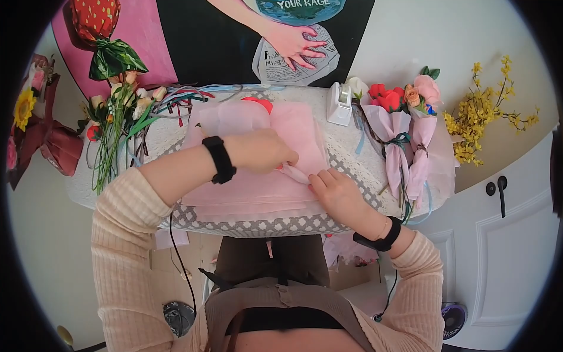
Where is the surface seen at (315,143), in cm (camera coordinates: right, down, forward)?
(7.1, -6.8, 37.7)

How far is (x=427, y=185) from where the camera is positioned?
1.283 feet

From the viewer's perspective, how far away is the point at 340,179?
0.296 meters

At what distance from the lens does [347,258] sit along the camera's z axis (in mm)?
1104

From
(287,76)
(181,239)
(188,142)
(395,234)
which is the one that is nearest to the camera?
(395,234)

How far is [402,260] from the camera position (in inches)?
10.12

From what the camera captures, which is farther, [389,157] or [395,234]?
[389,157]

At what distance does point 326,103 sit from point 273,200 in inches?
11.60

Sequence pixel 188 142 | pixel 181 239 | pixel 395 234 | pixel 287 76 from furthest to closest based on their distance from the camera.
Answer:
pixel 181 239 → pixel 287 76 → pixel 188 142 → pixel 395 234

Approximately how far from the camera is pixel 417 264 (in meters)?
0.234

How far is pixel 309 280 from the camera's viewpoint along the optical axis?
47.5cm

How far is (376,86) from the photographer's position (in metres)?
0.424

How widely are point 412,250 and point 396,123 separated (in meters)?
0.292

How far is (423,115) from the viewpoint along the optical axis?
0.333m

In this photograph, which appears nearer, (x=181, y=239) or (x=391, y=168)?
(x=391, y=168)

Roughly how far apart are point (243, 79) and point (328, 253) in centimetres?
112.6

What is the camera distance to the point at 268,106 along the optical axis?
364 millimetres

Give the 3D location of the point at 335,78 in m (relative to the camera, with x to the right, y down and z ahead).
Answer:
(0.145, -0.264, 0.426)

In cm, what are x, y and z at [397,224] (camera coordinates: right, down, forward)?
(21.2, 9.1, 27.7)

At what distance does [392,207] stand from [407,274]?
160 millimetres

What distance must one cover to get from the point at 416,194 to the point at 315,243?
1.376 ft

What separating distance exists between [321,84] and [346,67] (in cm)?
8.9

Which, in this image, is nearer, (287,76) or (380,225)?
(380,225)
